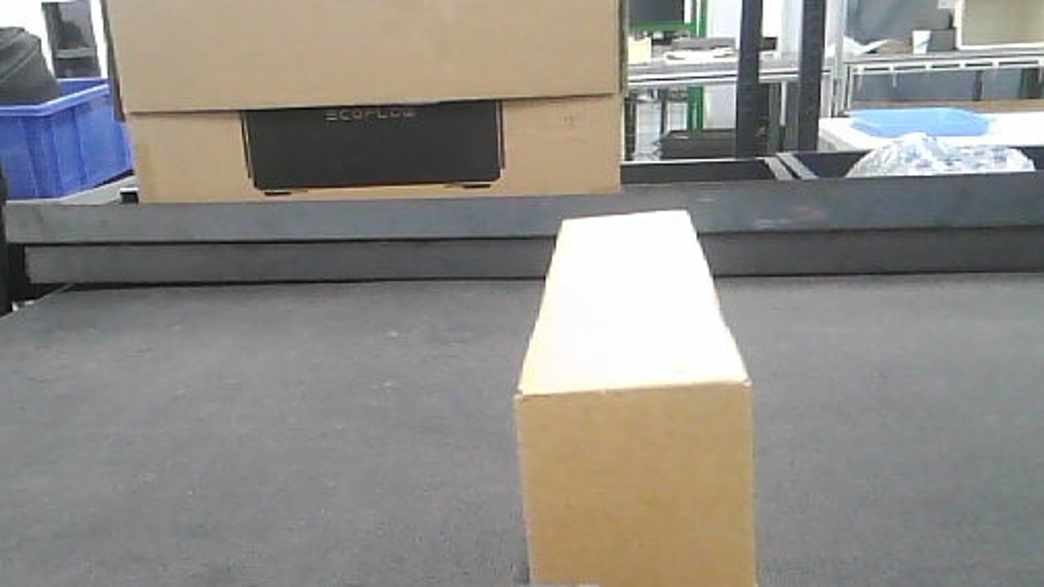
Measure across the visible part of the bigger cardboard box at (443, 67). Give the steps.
True span ≈ 47.4 cm
Opposite edges: (114, 75), (624, 64)
Span in pixels = √((624 − 114)² + (75 − 64)²) = 510 px
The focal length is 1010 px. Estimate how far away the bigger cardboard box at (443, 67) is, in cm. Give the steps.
Distance from the camera = focal length × true span / span in pixels = 1010 × 47.4 / 510 = 93.9 cm
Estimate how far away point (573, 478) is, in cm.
22.0
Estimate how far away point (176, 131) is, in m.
0.98
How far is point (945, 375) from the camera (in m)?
0.66
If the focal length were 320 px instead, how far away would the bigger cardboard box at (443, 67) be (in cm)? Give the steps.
Distance from the camera = focal length × true span / span in pixels = 320 × 47.4 / 510 = 29.7 cm
